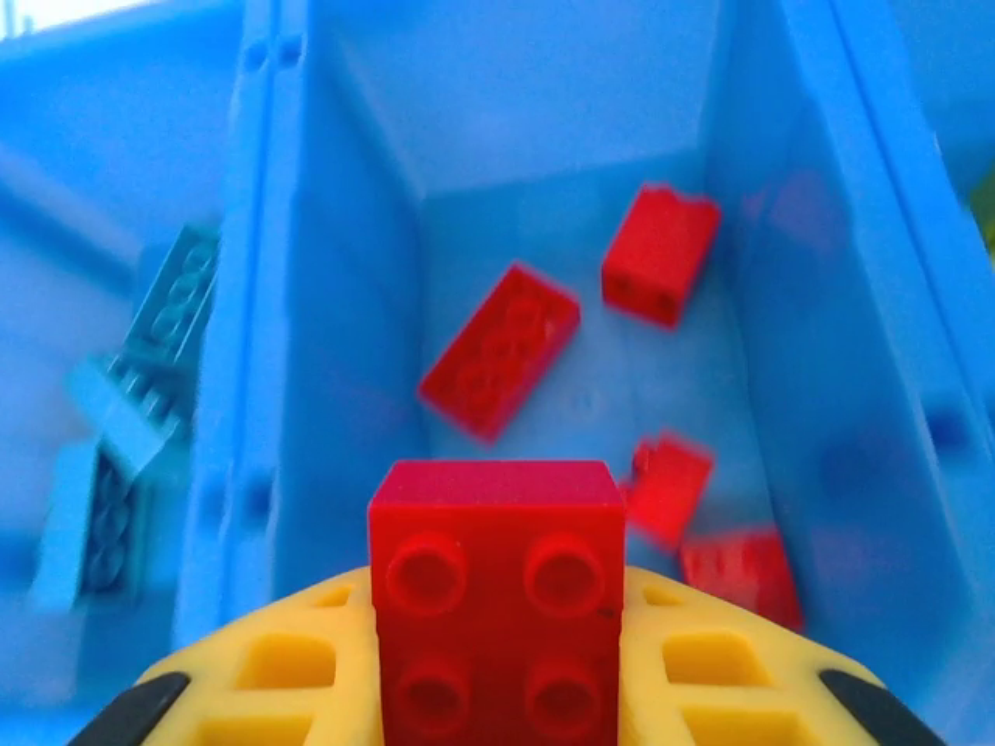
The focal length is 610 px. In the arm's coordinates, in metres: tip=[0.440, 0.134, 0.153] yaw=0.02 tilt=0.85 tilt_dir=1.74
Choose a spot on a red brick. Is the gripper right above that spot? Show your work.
Red brick: at (498, 589)
Spot straight below the gripper: (499, 605)
Gap right in the image ≈ 0.005 m
Gap up in the image ≈ 0.001 m
Image right, in the arm's axes = (cos(yaw), sin(yaw)) = (cos(0.02), sin(0.02)) = (1.000, 0.020)
Image up, in the arm's axes = (-sin(yaw), cos(yaw)) = (-0.020, 1.000)
Move = gap right × image right + gap up × image up = 0.005 × (1.000, 0.020) + 0.001 × (-0.020, 1.000) = (0.005, 0.001) m
New position = tip + move = (0.440, 0.134) + (0.005, 0.001) = (0.445, 0.135) m
Length of the move = √(0.005² + 0.001²) = 0.005 m
Lined up (within 0.02 m)? 0.005 < 0.02, so yes
